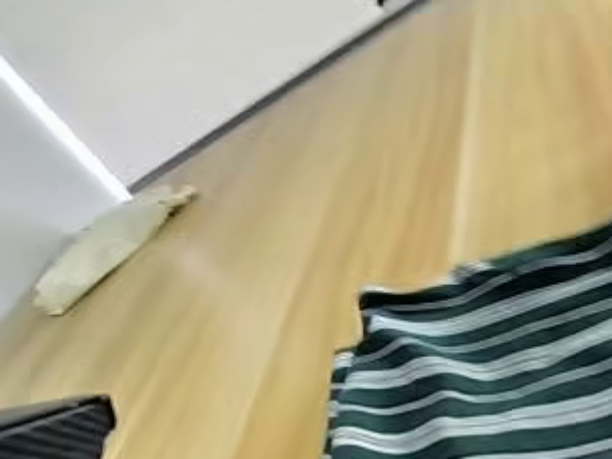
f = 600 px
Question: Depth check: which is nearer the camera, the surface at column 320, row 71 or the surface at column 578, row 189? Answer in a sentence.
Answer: Of the surface at column 320, row 71 and the surface at column 578, row 189, the shallower in depth is the surface at column 578, row 189.

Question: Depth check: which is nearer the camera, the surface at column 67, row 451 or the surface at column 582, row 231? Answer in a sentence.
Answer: Of the surface at column 67, row 451 and the surface at column 582, row 231, the shallower in depth is the surface at column 67, row 451.

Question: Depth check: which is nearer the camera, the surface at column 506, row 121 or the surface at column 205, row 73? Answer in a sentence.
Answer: Of the surface at column 506, row 121 and the surface at column 205, row 73, the shallower in depth is the surface at column 506, row 121.

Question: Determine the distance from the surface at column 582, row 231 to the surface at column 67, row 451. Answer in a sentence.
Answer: distance from the surface at column 582, row 231 to the surface at column 67, row 451 is roughly 0.255 m

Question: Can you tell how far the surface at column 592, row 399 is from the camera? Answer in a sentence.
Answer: The z-distance from the camera to the surface at column 592, row 399 is 0.203 m.

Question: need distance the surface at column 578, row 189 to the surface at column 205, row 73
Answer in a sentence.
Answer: The segment joining the surface at column 578, row 189 and the surface at column 205, row 73 has a length of 0.724 m.

